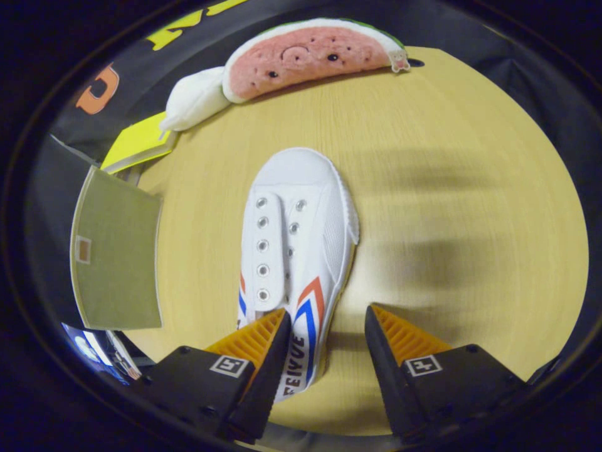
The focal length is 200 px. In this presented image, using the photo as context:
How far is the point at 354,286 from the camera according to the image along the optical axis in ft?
0.452

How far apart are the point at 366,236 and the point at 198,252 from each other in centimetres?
18.4

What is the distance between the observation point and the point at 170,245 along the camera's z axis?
9.67 inches

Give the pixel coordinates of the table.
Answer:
[456, 188]

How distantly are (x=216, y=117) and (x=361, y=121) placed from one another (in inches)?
11.58

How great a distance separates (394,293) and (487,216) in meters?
0.106

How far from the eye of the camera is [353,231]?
132mm

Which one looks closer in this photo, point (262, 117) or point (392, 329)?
point (392, 329)

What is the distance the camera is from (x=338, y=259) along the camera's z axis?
0.408 feet

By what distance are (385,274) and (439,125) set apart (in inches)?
7.24

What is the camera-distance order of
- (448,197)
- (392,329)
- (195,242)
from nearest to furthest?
(392,329) < (448,197) < (195,242)

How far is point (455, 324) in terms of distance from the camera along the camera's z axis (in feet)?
0.319

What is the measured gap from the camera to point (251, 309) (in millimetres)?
132

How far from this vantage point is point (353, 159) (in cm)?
16.9

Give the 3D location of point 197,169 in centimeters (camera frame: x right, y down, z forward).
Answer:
(-16.4, -10.0, 27.1)

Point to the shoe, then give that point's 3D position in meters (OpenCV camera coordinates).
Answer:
[293,251], at (-0.005, 0.020, 0.138)

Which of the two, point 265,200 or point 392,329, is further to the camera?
point 265,200

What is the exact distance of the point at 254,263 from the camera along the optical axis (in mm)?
139

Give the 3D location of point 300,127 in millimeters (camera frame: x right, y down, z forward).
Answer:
(-5, -133, 212)
